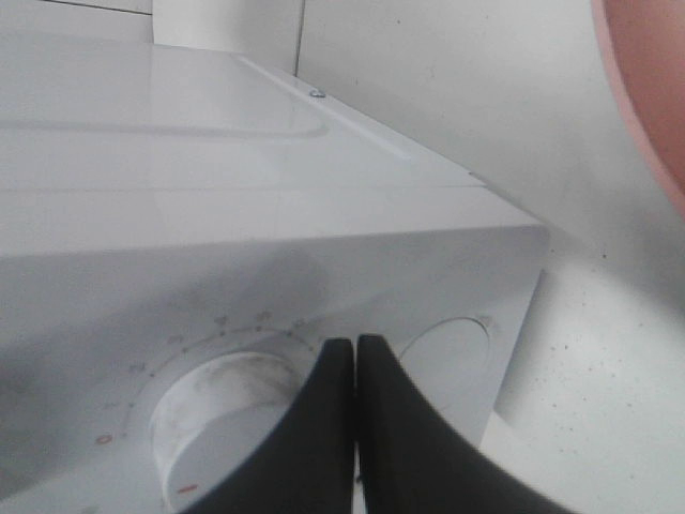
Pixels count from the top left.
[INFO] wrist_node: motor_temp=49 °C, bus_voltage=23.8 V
How much distance separates the camera from the spot at 568,391 in cm? Reply in plain English.
Answer:
The depth is 16.8 cm.
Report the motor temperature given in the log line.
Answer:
The motor temperature is 49 °C.
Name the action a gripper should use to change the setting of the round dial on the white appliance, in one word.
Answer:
Turn
Camera-to-spot at 648,254 range in cm? Reply in plain English.
Answer:
Maybe 14.4 cm.
Say how much deeper the spot at 443,118 sits than the knob at 218,412. (Unit: cm) Reply in plain English.
Answer:
I'd say 11.6 cm.
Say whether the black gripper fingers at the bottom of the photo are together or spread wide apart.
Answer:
Together
Which is nearest the camera out of the spot at 559,369 and the spot at 275,281? Reply in plain English.
Answer:
It looks like the spot at 275,281 is nearer.
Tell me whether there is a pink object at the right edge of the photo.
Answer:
Yes, there is.
